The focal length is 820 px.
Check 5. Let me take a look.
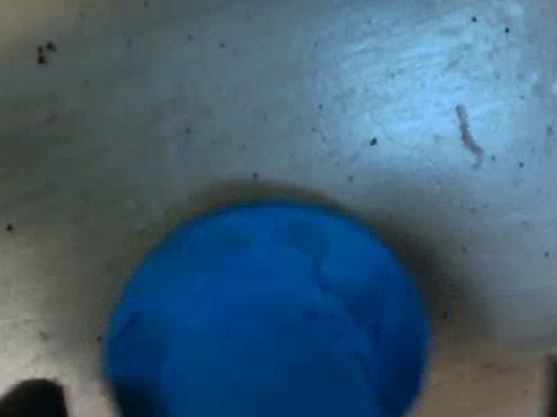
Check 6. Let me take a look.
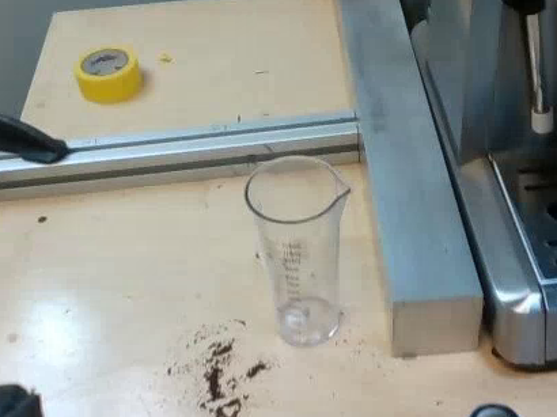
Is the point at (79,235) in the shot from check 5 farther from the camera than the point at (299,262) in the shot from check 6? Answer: Nope
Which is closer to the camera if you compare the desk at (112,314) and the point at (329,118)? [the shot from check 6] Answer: The desk at (112,314)
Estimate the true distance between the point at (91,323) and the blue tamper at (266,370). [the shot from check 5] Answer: 0.05 m
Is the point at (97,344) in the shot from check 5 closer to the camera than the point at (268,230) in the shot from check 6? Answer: Yep
